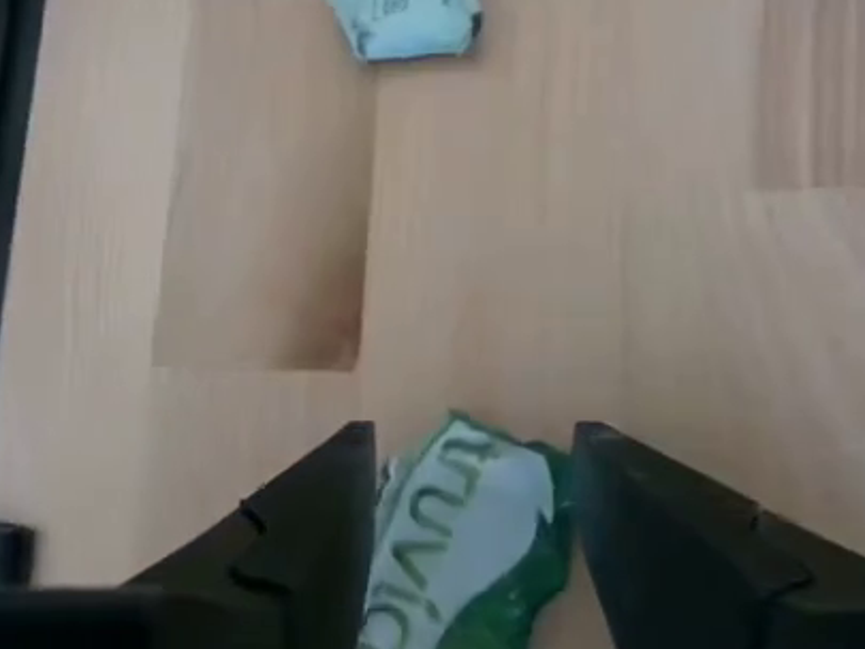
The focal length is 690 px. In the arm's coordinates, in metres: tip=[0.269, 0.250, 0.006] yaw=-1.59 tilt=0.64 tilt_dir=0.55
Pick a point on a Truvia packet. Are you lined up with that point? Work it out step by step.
Truvia packet: pixel (453, 562)
Where the gripper would land if lowered vertically: (485, 447)
Gap right in the image: about -0.006 m
Gap up in the image: about -0.019 m
Image right, in the arm's axes = (cos(yaw), sin(yaw)) = (cos(-1.59), sin(-1.59)) = (-0.019, -1.000)
Image up, in the arm's axes = (-sin(yaw), cos(yaw)) = (1.000, -0.019)
Move = gap right * image right + gap up * image up = -0.006 * (-0.019, -1.000) + (-0.019) * (1.000, -0.019) = (-0.019, 0.006) m
Target = tip + move = (0.269, 0.250) + (-0.019, 0.006) = (0.250, 0.256) m
Length of the move = sqrt((-0.019)^2 + 0.006^2) = 0.01992 m
Lined up (within 0.02 m)? 0.01992 < 0.02, so yes
